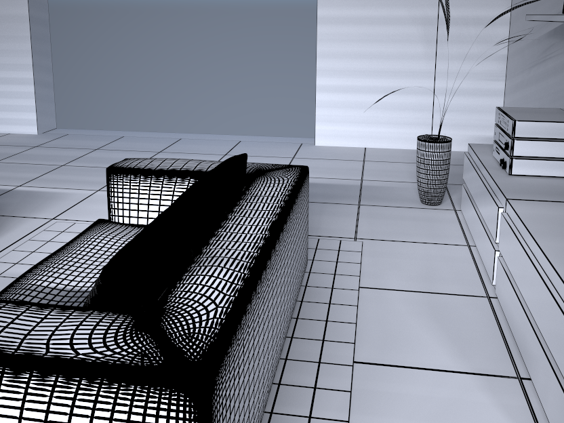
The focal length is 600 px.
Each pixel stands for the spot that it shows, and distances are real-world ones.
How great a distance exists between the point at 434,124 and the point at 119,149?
2.87m

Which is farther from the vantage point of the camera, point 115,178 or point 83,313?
point 115,178

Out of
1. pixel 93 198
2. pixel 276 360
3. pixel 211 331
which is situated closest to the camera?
pixel 211 331

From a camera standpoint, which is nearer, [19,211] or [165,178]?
[165,178]

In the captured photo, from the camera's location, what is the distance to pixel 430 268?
299cm

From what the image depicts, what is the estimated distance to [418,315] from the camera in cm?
254

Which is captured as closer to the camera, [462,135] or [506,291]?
[506,291]

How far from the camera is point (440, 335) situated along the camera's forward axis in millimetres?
2394

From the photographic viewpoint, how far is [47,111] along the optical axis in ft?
20.2

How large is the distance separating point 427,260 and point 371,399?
120cm

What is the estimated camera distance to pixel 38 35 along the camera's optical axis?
19.2 ft

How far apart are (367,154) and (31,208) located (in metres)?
2.82

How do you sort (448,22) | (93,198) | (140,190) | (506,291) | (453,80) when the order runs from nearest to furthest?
(506,291), (140,190), (448,22), (93,198), (453,80)

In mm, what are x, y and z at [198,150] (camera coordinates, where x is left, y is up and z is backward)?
(754, 557, -5399)

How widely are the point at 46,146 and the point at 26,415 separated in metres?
4.67

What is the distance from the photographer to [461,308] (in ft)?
8.55

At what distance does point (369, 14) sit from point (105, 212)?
2928mm

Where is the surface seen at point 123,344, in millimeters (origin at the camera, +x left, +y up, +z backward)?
(327, -269, -1273)

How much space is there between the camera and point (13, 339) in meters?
1.29

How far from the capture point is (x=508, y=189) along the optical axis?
269 cm

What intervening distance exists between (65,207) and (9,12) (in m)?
2.95

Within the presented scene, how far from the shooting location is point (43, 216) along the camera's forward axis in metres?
3.67

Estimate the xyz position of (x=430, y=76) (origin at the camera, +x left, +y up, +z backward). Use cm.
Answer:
(-133, 120, -524)
